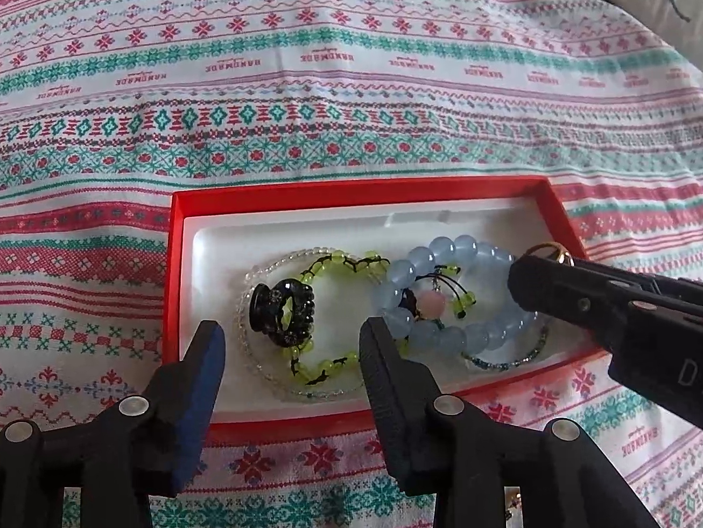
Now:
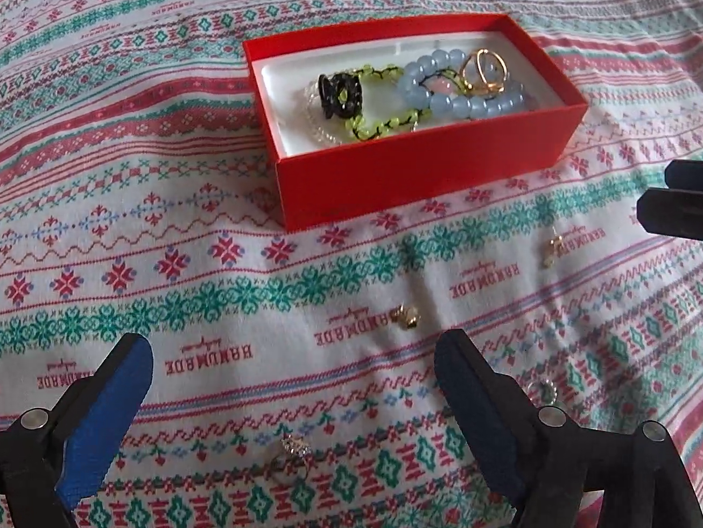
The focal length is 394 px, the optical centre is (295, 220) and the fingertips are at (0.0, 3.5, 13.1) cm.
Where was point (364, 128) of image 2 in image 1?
[308, 361]
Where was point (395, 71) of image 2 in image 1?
[377, 264]
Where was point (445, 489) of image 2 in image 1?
out of view
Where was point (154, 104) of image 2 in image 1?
[78, 229]
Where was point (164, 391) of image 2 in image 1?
out of view
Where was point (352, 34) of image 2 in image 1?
[326, 196]
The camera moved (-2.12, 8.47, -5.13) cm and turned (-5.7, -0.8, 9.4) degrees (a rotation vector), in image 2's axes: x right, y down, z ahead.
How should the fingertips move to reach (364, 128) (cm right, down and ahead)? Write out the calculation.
Same point in image 1: (308, 361)
Lens distortion: small
Without the rotation = (308, 361) rotated by (5.7, 0.8, -9.4) degrees = (332, 314)
Disparity in y = 314 - 128 = 186 px
Pixels from centre = 314 - 220 = 94 px
Depth = (focal length * move down - pixels from centre * move ahead) / disparity = (394 * 8.47 - 94 * (-5.13)) / 186 = (3337.18 - (-482.22)) / 186 = 3819.4 / 186 = 20.5 cm
Right of the camera: about 3.7 cm
Down from the camera: about -4.9 cm
From the fingertips = (right, down, depth) - fingertips = (3.7, -4.9, 20.5) - (0.0, 3.5, 13.1) = (3.7, -8.4, 7.4) cm
If I closed now, would that point be between the fingertips? no
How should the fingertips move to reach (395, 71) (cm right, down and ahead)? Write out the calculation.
Same point in image 1: (377, 264)
Lens distortion: too large to triangulate
Estimated depth: about 21.7 cm
Right of the camera: about 5.9 cm
Down from the camera: about -8.8 cm
From the fingertips = (right, down, depth) - fingertips = (5.9, -8.8, 21.7) - (0.0, 3.5, 13.1) = (5.9, -12.3, 8.6) cm
If I closed now, would that point be between the fingertips? no
